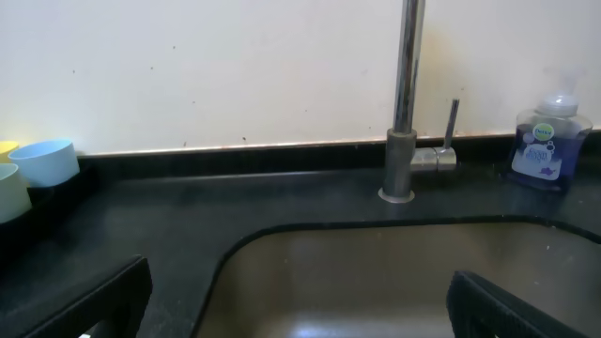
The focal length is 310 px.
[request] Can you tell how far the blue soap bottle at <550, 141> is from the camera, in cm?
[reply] About 35.4 cm.
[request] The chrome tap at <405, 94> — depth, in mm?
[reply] About 356 mm.
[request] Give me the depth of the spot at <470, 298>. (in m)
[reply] About 0.086 m.
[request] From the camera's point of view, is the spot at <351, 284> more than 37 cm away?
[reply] No.
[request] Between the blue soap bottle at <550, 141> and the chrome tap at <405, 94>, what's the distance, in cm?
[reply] About 17.9 cm.
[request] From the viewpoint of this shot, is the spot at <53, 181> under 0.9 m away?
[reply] Yes.
